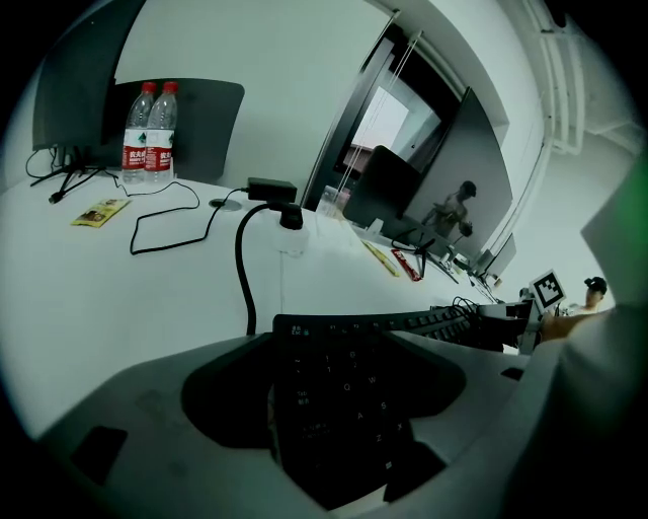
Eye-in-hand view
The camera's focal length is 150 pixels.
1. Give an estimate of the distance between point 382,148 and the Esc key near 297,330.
0.446m
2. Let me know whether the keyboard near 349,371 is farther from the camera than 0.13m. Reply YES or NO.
NO
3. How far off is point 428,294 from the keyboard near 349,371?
0.306m
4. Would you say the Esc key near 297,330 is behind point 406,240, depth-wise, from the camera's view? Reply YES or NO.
NO
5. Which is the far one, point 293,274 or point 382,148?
point 382,148
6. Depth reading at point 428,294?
0.307m
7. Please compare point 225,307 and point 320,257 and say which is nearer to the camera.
point 225,307
